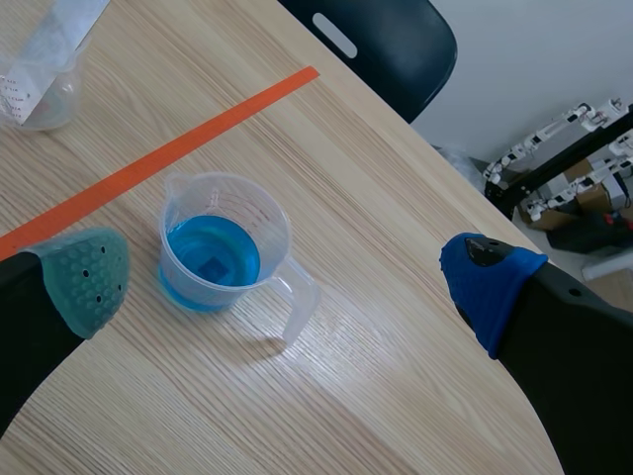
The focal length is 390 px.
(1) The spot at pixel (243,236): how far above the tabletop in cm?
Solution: 3.3 cm.
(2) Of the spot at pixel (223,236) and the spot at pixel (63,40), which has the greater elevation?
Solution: The spot at pixel (63,40).
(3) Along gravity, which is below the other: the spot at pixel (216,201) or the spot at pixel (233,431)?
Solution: The spot at pixel (233,431).
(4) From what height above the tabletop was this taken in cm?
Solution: 32.7 cm.
